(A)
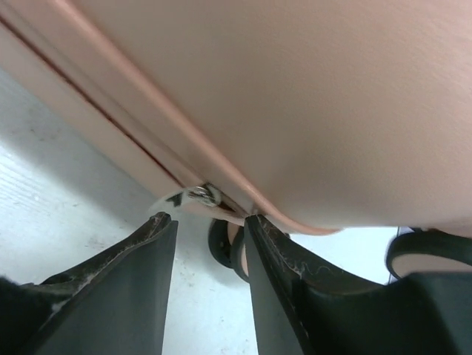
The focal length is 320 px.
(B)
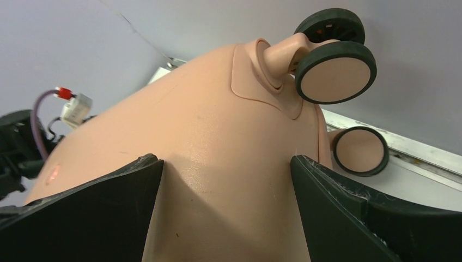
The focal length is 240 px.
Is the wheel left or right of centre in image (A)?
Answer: Right.
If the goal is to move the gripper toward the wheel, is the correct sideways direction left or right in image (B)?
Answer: Right.
